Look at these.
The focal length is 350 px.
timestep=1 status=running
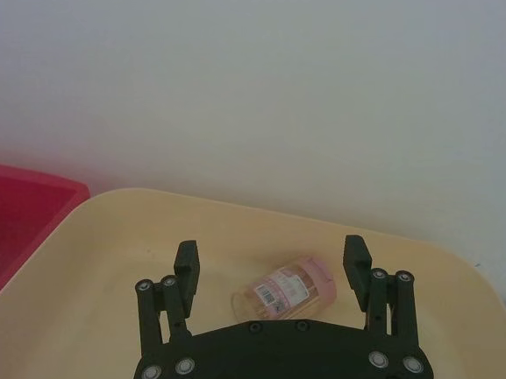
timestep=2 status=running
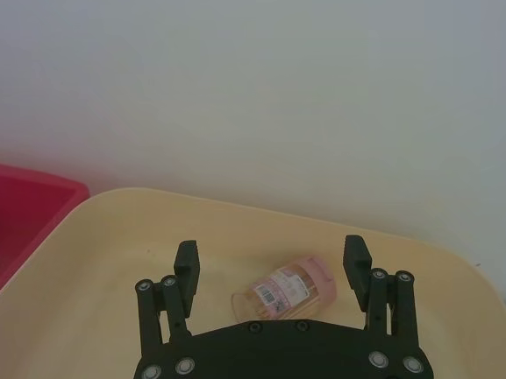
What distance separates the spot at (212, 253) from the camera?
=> Maybe 336 mm.
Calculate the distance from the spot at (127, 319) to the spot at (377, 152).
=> The distance is about 254 mm.
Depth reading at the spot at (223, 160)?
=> About 329 mm.
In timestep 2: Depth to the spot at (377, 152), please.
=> 287 mm, roughly.
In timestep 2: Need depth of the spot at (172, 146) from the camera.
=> It's 334 mm away.
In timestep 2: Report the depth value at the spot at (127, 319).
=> It's 294 mm away.
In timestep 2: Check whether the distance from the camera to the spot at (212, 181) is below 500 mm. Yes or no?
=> yes
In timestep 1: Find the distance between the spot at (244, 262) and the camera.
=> The camera is 336 mm from the spot at (244, 262).
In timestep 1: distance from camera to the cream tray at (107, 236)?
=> About 322 mm from the camera.
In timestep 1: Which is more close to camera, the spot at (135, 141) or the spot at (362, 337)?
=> It's the spot at (362, 337).
